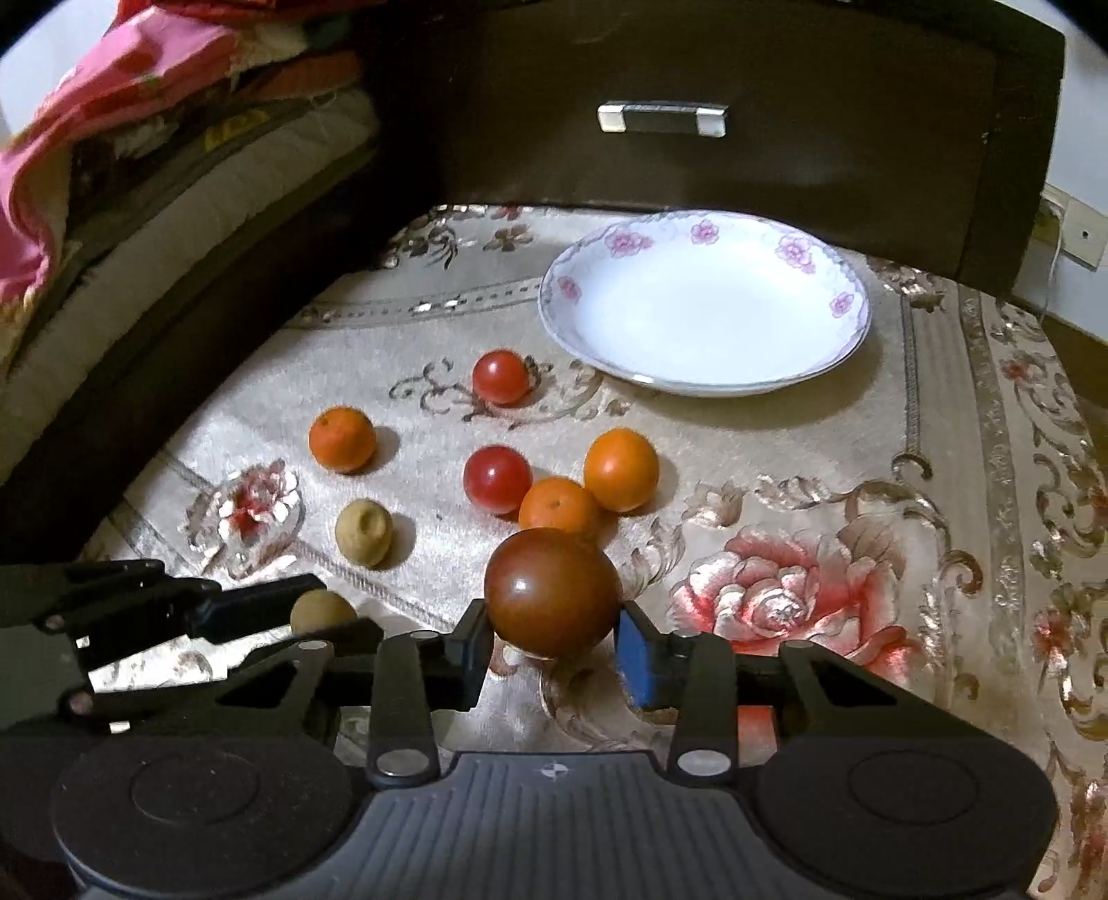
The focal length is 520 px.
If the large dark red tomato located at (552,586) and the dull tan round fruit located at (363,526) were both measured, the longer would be the large dark red tomato.
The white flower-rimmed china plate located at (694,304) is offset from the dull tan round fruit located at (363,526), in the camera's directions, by 159 millimetres right, 122 millimetres up and 77 millimetres forward.
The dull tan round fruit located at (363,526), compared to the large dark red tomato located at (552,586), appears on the left side in the image.
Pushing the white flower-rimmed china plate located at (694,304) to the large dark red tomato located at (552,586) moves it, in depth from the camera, closer
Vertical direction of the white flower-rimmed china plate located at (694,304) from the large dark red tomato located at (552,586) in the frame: up
